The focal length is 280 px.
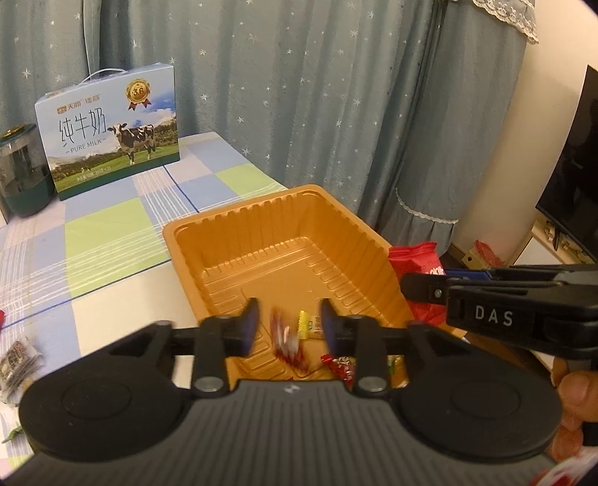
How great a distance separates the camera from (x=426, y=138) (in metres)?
1.046

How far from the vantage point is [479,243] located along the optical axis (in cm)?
127.9

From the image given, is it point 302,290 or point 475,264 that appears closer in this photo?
point 302,290

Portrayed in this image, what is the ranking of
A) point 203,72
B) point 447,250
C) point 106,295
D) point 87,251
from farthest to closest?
1. point 447,250
2. point 203,72
3. point 87,251
4. point 106,295

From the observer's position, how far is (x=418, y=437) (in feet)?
0.133

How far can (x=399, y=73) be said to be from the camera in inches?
40.30

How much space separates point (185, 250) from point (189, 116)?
53.8 cm

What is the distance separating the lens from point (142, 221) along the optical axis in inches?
15.14

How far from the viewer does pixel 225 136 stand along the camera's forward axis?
2.597 ft

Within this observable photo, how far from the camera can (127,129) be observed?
16.88 inches

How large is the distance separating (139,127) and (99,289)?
319 mm

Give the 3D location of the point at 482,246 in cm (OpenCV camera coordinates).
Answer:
(105.2, 5.4, 127.3)

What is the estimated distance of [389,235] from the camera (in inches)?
54.24

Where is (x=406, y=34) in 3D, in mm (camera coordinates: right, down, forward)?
(491, -866, 887)

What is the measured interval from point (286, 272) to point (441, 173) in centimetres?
100.2

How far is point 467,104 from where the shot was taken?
83.0 centimetres

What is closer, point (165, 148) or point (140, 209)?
point (140, 209)

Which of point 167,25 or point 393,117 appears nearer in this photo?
point 167,25

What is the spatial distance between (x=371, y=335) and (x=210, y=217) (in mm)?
259

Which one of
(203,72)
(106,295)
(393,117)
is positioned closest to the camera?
(106,295)

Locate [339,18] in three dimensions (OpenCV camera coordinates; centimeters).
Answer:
(16.8, -76.2, 74.5)

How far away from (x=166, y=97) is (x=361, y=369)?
54.4 centimetres

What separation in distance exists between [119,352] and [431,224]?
1.353 metres
